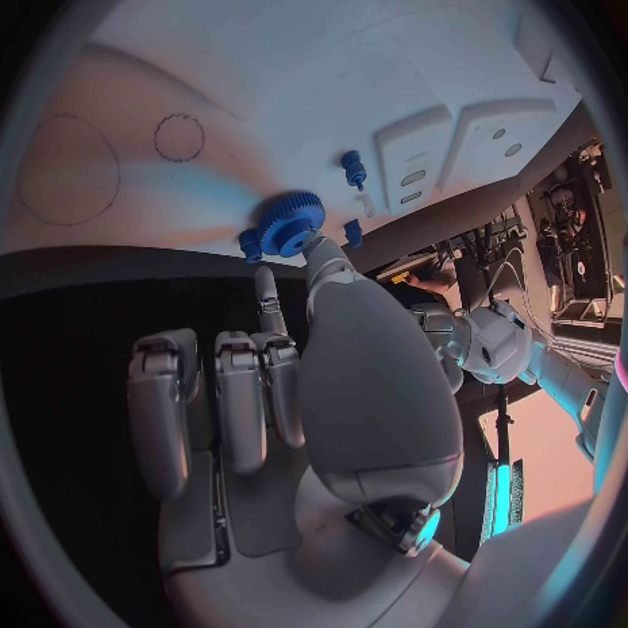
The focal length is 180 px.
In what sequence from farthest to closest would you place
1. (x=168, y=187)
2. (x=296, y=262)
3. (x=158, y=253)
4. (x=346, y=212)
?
1. (x=296, y=262)
2. (x=346, y=212)
3. (x=158, y=253)
4. (x=168, y=187)

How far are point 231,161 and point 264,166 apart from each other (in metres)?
0.020

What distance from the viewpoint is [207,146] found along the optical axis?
0.062m

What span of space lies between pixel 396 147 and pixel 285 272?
26.5 centimetres

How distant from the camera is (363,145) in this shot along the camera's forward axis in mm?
94

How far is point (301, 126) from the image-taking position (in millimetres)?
73

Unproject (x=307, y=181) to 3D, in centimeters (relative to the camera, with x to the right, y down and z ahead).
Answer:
(-0.5, -7.5, 11.6)

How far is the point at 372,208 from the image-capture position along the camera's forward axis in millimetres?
154

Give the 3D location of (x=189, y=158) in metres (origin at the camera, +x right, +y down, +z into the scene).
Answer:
(-0.060, -0.060, 0.063)

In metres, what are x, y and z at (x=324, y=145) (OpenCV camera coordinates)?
(0.006, -0.079, 0.089)

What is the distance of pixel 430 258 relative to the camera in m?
1.382

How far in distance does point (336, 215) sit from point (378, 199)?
4.6 cm

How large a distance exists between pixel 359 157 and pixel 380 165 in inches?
0.86

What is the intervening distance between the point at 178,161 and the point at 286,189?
0.074m

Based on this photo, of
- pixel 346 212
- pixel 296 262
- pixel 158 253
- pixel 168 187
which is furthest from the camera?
pixel 296 262

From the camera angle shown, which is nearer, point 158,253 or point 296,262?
point 158,253

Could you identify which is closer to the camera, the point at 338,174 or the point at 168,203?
the point at 168,203

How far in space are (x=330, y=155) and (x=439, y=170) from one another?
0.370ft

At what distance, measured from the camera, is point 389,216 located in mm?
214

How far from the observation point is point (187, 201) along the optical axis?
86mm

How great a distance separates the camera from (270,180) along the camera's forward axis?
103 mm

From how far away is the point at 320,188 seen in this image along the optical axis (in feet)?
0.420

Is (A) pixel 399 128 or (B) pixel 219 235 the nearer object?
(A) pixel 399 128
